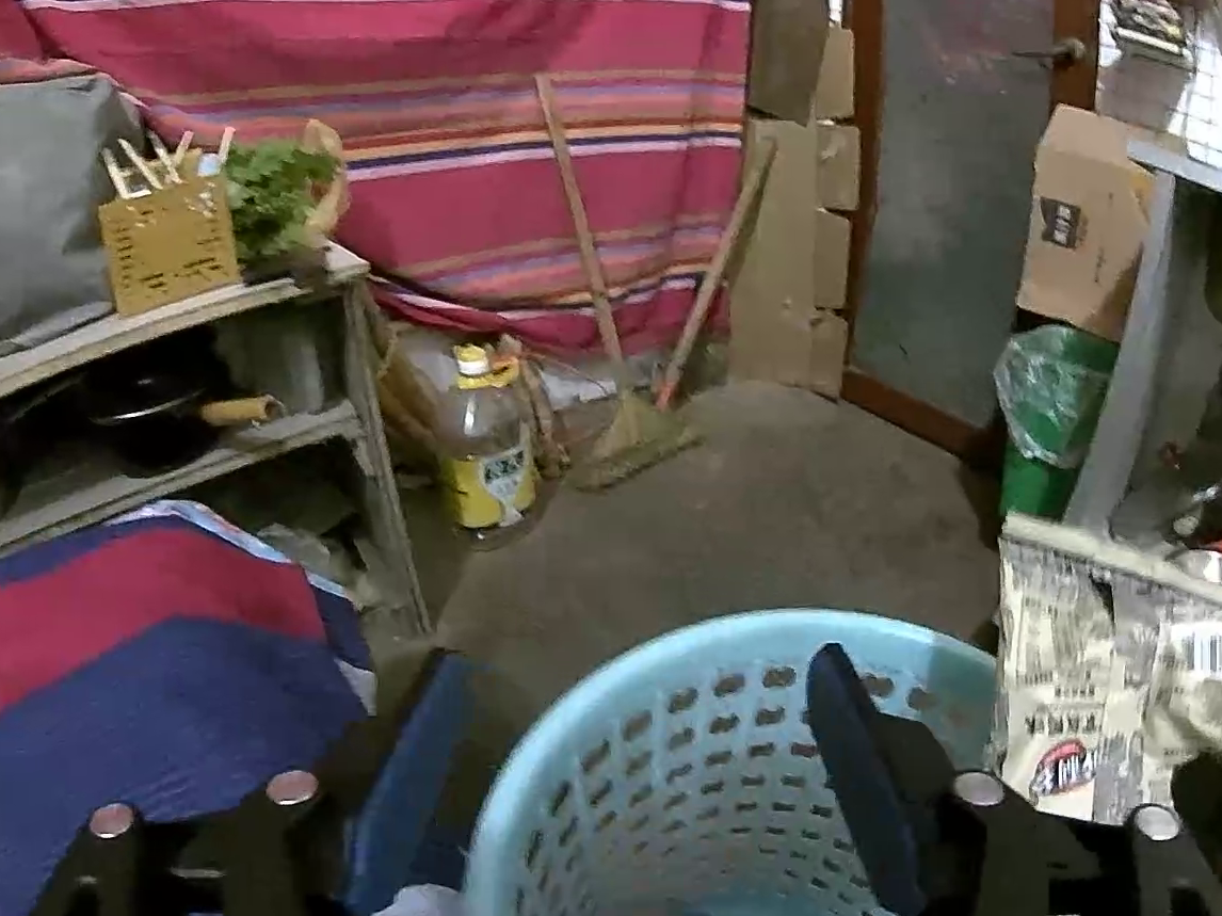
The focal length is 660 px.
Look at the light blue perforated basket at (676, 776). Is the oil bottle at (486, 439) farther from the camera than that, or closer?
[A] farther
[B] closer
A
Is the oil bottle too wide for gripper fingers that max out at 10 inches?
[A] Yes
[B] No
B
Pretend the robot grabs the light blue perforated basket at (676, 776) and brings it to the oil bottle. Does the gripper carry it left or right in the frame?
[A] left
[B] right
A
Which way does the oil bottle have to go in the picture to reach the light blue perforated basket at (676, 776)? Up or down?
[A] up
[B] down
B
